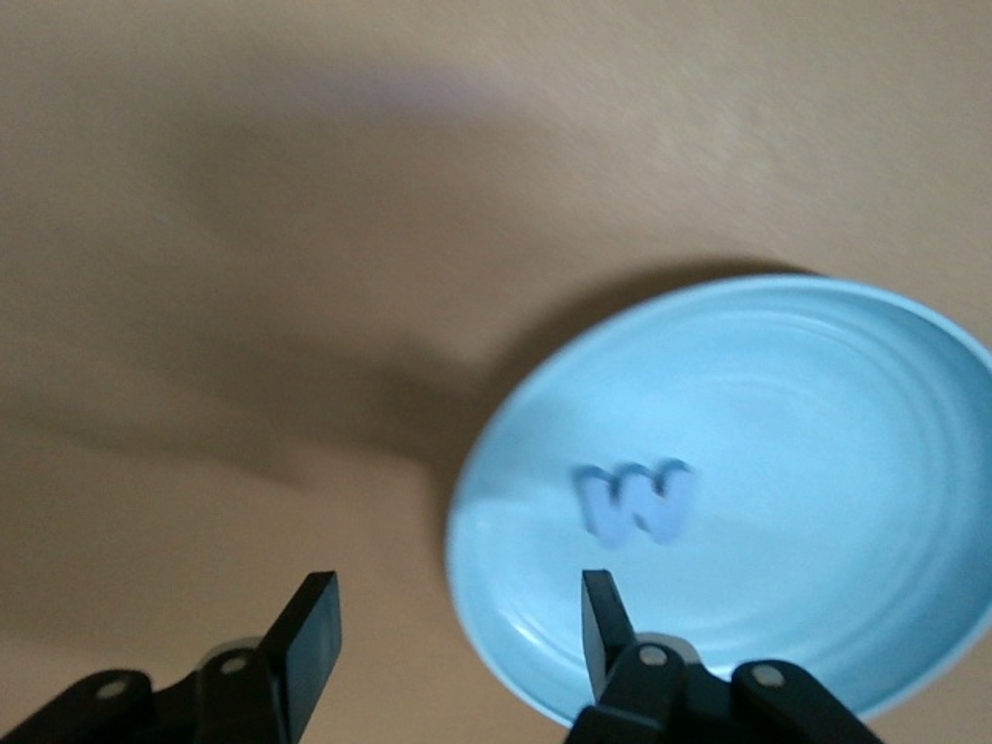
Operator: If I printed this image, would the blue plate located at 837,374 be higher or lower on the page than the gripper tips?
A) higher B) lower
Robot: A) higher
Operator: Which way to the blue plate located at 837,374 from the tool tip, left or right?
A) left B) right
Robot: B) right
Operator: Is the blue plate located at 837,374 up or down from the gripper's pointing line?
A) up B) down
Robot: A) up
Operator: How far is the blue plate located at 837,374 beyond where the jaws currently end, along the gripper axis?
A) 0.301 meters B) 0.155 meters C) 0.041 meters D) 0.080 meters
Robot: C) 0.041 meters
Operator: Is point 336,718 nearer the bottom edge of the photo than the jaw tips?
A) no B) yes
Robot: B) yes
